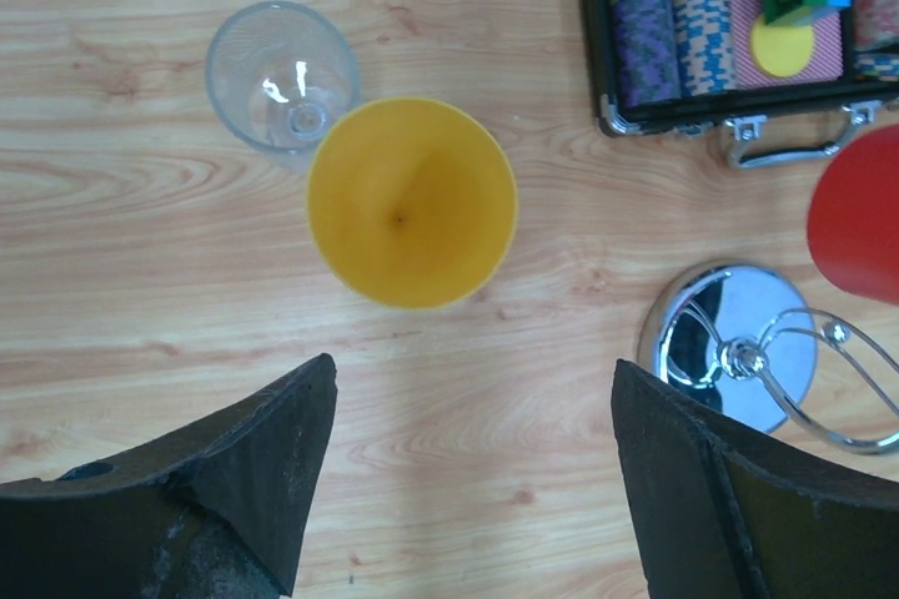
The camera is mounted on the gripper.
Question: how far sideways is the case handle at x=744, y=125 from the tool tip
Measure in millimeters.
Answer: 188 to the right

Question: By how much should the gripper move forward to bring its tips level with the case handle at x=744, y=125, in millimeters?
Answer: 253

